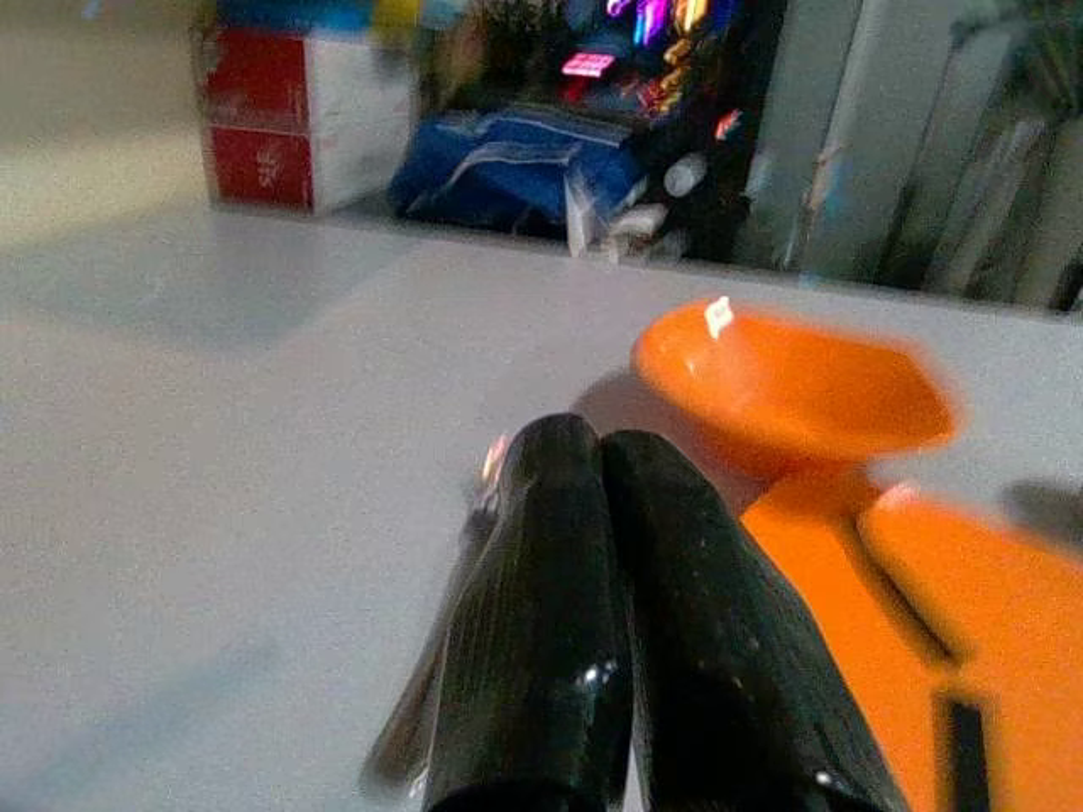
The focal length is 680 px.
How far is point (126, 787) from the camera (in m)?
0.197
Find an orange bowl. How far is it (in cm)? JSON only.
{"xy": [787, 396], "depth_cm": 43.8}
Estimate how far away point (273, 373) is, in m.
0.435
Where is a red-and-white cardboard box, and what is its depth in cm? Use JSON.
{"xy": [307, 114], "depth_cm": 84.7}
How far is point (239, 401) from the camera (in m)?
0.399
